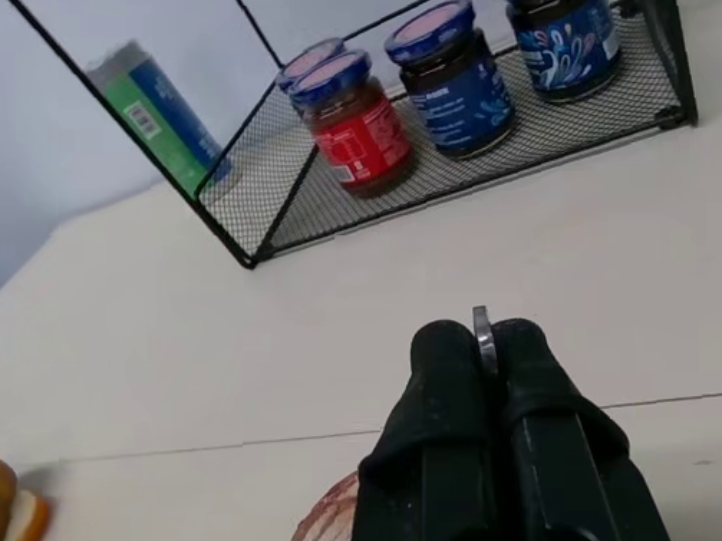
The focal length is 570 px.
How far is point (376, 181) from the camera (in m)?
0.377
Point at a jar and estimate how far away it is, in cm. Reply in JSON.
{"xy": [452, 82], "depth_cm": 32.8}
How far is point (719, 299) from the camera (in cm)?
20.7
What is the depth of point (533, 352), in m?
0.085
